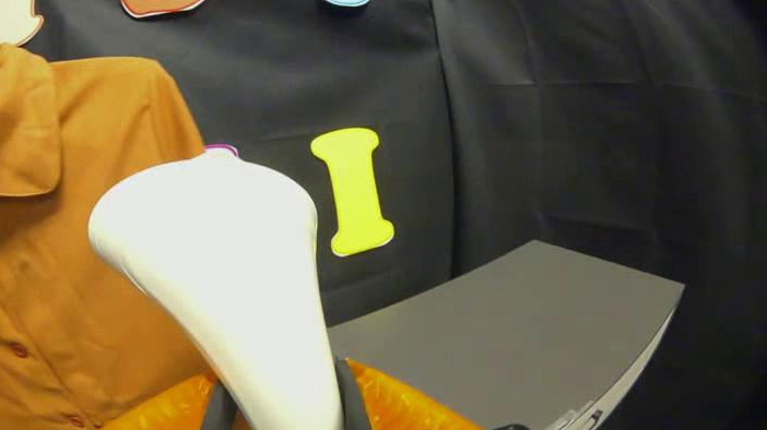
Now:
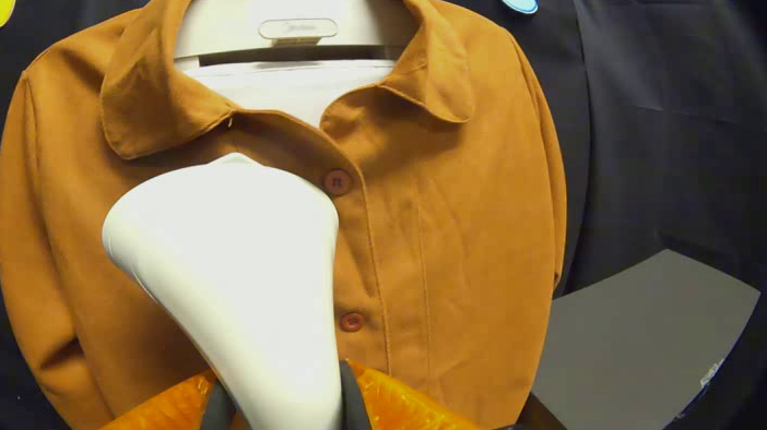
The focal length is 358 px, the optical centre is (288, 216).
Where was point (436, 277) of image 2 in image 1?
[64, 323]
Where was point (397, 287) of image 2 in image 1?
[34, 330]
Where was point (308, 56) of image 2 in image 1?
out of view
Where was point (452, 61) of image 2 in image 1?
[38, 136]
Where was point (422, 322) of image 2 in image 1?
[70, 359]
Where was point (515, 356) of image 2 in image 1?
hidden
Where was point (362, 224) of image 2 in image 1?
out of view
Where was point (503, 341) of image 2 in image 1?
[172, 380]
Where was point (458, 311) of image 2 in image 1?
[101, 352]
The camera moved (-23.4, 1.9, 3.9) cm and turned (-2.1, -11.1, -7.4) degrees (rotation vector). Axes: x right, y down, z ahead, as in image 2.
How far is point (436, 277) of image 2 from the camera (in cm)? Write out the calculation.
Same point in image 1: (64, 323)
Lens distortion: too large to triangulate
Estimated depth ≈ 22.0 cm
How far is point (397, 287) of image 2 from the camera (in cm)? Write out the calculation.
Same point in image 1: (34, 330)
Lens distortion: too large to triangulate
Estimated depth ≈ 21.5 cm
